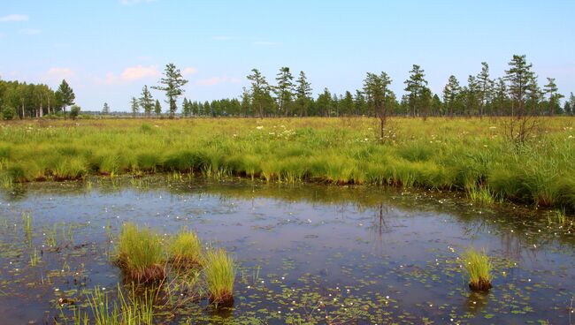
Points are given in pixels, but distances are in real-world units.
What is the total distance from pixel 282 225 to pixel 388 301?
12.9 feet

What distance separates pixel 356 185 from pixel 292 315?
9.13 m

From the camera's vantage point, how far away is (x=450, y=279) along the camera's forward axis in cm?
633

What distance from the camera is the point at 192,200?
1184 centimetres

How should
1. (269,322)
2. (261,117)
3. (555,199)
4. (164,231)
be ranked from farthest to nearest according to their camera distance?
(261,117) → (555,199) → (164,231) → (269,322)

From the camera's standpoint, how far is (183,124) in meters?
36.6

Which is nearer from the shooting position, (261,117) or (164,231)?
(164,231)

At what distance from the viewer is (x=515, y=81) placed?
53.8 metres

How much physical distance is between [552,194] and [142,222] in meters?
9.27

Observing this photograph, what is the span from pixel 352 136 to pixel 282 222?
11460 mm

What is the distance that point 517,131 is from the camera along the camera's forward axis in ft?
57.0

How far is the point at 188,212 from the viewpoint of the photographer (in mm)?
10344

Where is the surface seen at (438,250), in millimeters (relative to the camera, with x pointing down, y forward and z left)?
(1523, 7695, -2610)

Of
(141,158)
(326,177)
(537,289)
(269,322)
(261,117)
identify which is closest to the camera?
(269,322)

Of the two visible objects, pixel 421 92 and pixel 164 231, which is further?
pixel 421 92

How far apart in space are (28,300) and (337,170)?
33.3ft

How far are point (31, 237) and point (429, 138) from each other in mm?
15326

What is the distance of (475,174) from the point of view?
1245 cm

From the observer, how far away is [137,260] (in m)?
6.25

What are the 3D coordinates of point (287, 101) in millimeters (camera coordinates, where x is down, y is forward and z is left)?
(-9703, 70188, -70)

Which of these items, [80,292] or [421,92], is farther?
[421,92]

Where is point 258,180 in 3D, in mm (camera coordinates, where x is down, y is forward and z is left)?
(618, 15148, 979)

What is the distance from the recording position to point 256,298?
5703 millimetres
